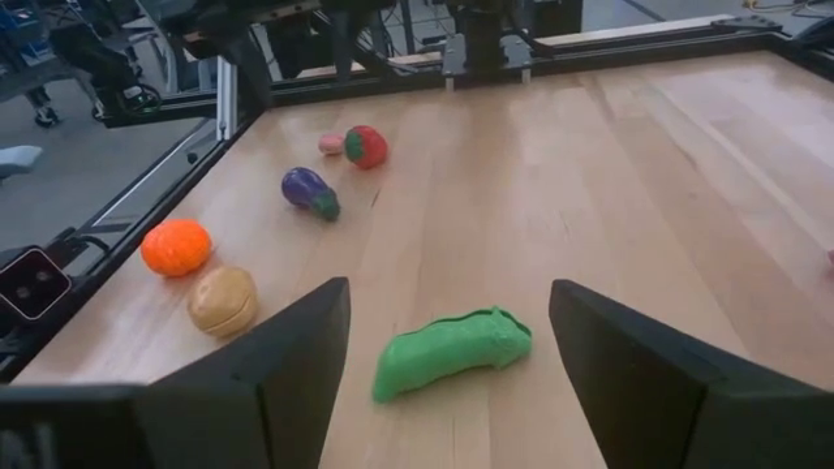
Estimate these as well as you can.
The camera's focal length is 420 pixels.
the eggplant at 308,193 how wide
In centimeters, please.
3.2 cm
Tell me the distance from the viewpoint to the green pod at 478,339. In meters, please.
0.233 m
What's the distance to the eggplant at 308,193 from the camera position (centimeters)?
39.3 cm
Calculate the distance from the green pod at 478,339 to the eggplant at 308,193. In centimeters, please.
22.9 cm
